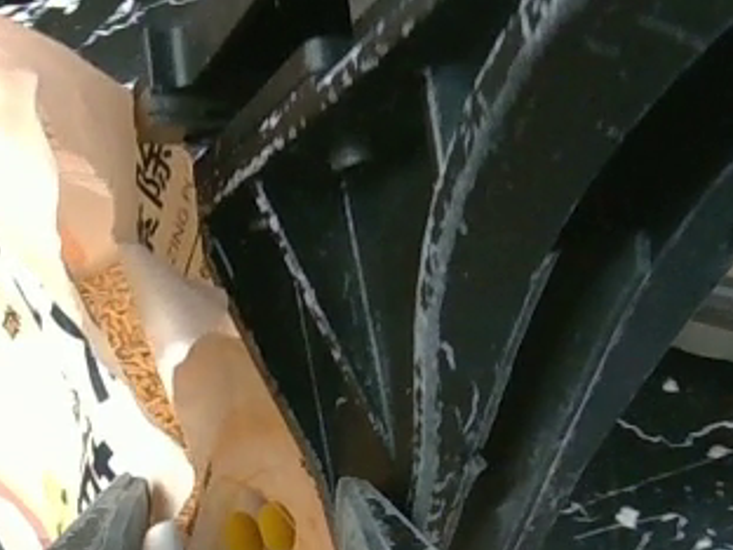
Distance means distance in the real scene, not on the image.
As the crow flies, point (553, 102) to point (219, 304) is 6.9 centimetres.
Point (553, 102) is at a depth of 9.6 centimetres.
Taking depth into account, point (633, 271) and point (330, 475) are 6.0 centimetres apart.
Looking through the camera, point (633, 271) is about 12.6 centimetres away.
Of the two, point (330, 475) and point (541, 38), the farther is point (330, 475).
